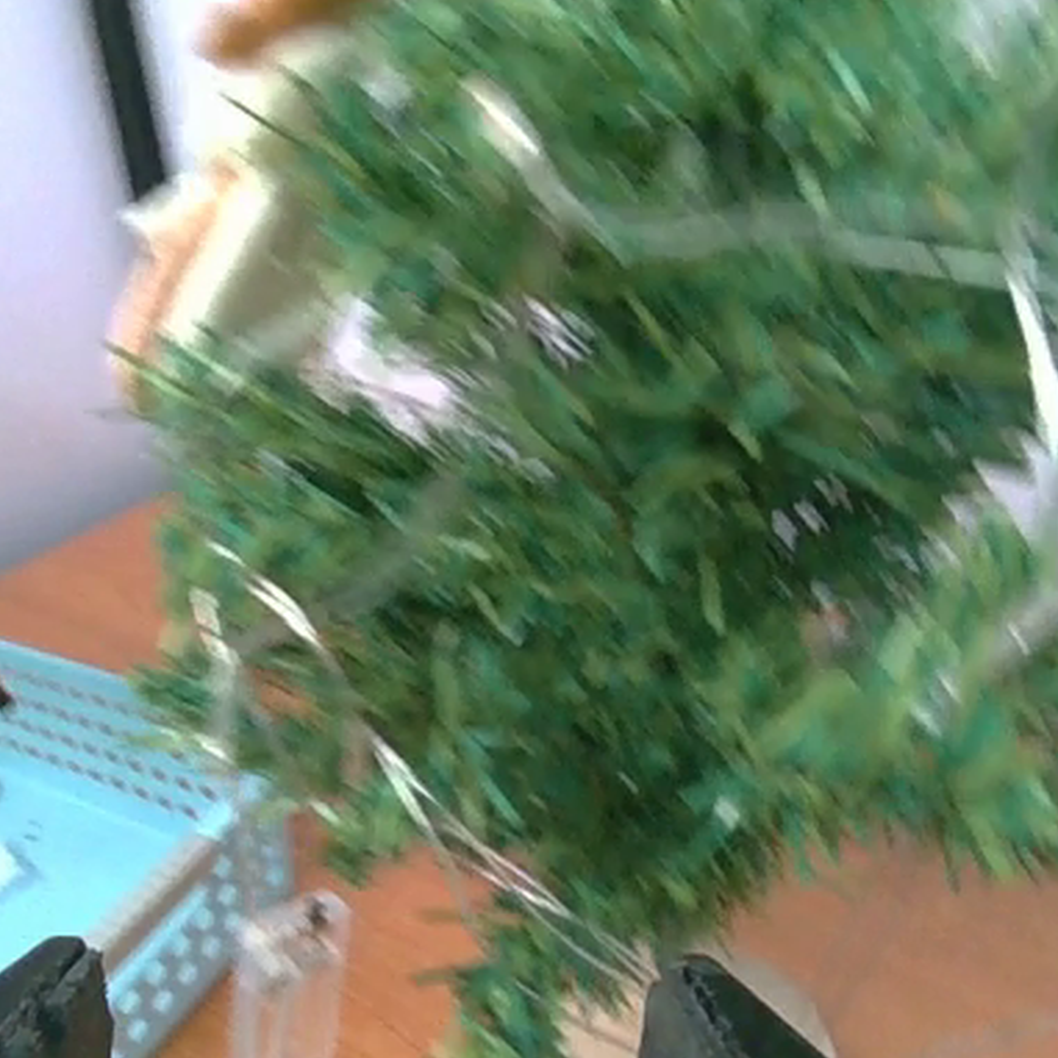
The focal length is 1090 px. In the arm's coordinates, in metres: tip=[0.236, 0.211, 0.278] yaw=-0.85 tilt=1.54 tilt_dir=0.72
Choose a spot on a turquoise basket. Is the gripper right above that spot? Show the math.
Turquoise basket: pixel (134, 845)
Going straight down, the gripper lands: below the image
Error right in the image ~ -0.142 m
Error up in the image ~ 0.326 m
Image right, in the arm's axes = (cos(yaw), sin(yaw)) = (cos(-0.85), sin(-0.85)) = (0.660, -0.751)
Image up, in the arm's axes = (-sin(yaw), cos(yaw)) = (0.751, 0.660)
Move = error right * image right + error up * image up = -0.142 * (0.660, -0.751) + 0.326 * (0.751, 0.660) = (0.151, 0.322) m
New position = tip + move = (0.236, 0.211) + (0.151, 0.322) = (0.387, 0.533) m
Length of the move = sqrt(0.151**2 + 0.322**2) = 0.356 m
Lined up (within 0.02 m)? 0.356 >= 0.02, so no
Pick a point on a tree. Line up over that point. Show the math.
Tree: pixel (695, 459)
Going straight down, the gripper lands: below the image
Error right in the image ~ 0.048 m
Error up in the image ~ 0.090 m
Image right, in the arm's axes = (cos(yaw), sin(yaw)) = (cos(-0.85), sin(-0.85)) = (0.660, -0.751)
Image up, in the arm's axes = (-sin(yaw), cos(yaw)) = (0.751, 0.660)
Move = error right * image right + error up * image up = 0.048 * (0.660, -0.751) + 0.090 * (0.751, 0.660) = (0.099, 0.023) m
New position = tip + move = (0.236, 0.211) + (0.099, 0.023) = (0.335, 0.234) m
Length of the move = sqrt(0.099**2 + 0.023**2) = 0.102 m
Lined up already (within 0.02 m)? 0.102 >= 0.02, so no
